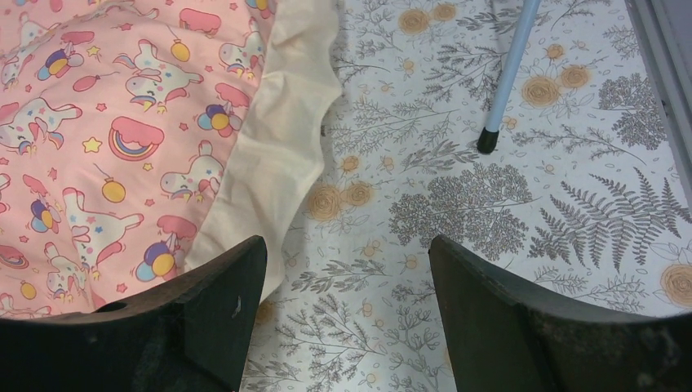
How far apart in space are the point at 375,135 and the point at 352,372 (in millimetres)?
266

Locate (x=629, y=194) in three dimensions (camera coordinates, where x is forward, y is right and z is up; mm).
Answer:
(357, 287, 5)

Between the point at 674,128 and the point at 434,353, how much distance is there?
1.129 feet

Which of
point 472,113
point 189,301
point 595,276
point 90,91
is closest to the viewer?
point 189,301

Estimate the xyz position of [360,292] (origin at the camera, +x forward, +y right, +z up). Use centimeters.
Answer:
(38.2, 1.2, -10.0)

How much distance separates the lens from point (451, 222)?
0.383m

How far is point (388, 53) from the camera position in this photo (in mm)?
452

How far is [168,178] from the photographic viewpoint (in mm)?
270

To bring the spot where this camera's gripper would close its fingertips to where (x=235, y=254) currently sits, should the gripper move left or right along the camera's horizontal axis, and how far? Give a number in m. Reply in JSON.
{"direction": "left", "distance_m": 0.037}

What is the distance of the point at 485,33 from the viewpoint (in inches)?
17.07

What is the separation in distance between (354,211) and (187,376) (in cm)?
33.1

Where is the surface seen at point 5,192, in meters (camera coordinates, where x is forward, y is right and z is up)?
(0.279, -0.275, 0.006)

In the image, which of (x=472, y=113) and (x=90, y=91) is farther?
(x=472, y=113)

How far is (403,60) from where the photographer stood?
0.445 metres

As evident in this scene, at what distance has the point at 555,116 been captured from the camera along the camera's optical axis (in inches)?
15.41

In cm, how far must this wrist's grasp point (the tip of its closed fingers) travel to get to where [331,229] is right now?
25.8

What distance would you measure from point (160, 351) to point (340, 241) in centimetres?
33.4

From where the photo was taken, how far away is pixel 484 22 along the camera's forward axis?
0.438m

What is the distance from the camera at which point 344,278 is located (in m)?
0.390

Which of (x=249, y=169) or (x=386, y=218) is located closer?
(x=249, y=169)

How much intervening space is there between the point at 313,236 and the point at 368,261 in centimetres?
7.0

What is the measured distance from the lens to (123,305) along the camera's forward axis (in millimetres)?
81

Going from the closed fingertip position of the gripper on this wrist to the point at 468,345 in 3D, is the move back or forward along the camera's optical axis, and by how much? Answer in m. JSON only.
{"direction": "back", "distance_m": 0.047}

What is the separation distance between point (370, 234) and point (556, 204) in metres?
0.200

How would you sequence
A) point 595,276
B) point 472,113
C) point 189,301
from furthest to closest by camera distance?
point 472,113, point 595,276, point 189,301

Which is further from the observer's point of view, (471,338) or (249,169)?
(249,169)

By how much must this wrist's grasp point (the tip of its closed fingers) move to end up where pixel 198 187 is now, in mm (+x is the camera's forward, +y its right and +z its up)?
(130, -119, 28)
